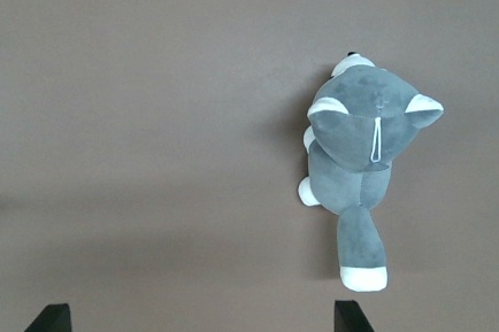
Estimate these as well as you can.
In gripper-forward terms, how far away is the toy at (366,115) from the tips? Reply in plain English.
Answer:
Only counting the approach direction, the toy at (366,115) is forward of the fingertip plane by 29.8 centimeters.
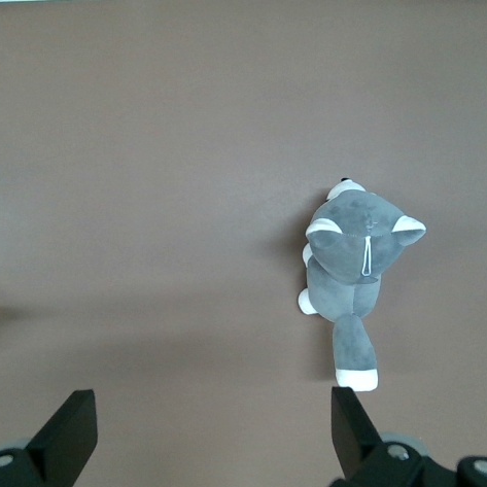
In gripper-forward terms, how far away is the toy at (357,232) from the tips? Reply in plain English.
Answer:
Only counting the approach direction, the toy at (357,232) is forward of the fingertip plane by 30.2 centimeters.
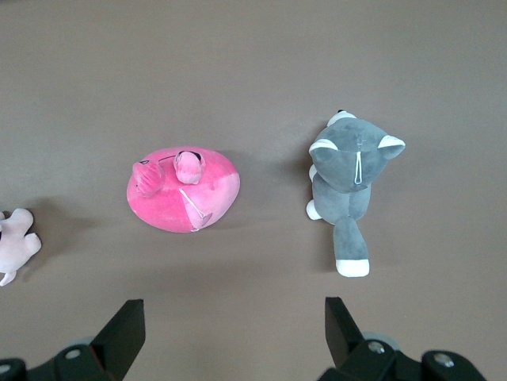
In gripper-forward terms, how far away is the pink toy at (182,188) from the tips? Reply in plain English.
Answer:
Only counting the approach direction, the pink toy at (182,188) is forward of the fingertip plane by 29.6 centimeters.
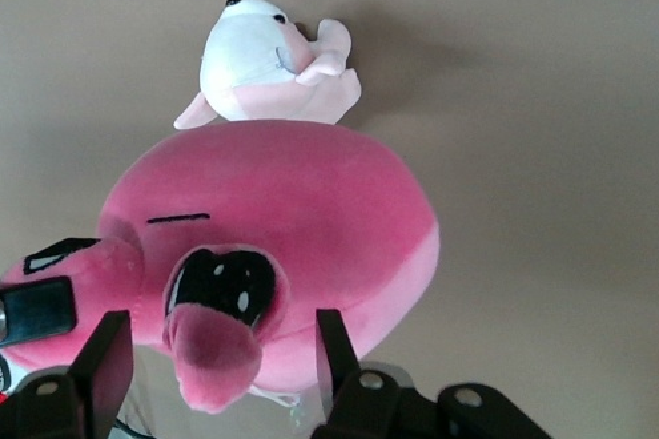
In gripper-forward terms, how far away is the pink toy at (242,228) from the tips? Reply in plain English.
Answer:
Only counting the approach direction, the pink toy at (242,228) is forward of the fingertip plane by 3.7 centimeters.
